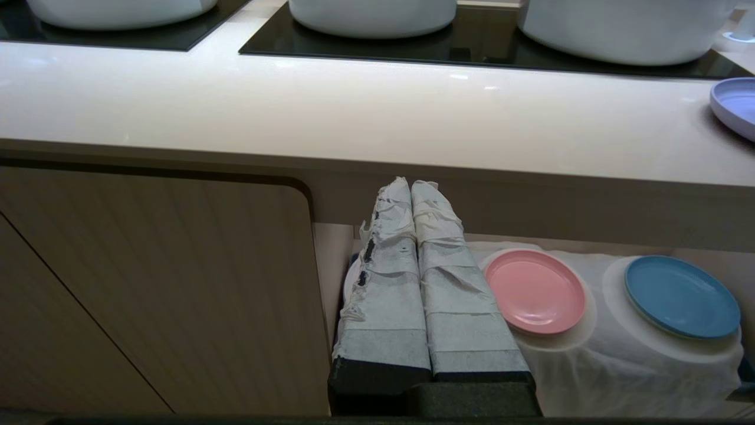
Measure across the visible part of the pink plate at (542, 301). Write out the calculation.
Physical span ≈ 19.4 cm
Edges: (520, 250), (556, 333)
Span in pixels = √((556 - 520)² + (333 - 250)²) = 90 px
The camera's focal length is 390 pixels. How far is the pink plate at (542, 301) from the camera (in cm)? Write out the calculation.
Depth = focal length · physical span / span in pixels = 390 · 19.4 / 90 = 84.1 cm
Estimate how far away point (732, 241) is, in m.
0.460
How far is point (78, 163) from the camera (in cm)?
45.6
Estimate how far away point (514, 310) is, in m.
0.776
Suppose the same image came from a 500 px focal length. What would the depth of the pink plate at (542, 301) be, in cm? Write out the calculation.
Depth = focal length · physical span / span in pixels = 500 · 19.4 / 90 = 107.8 cm
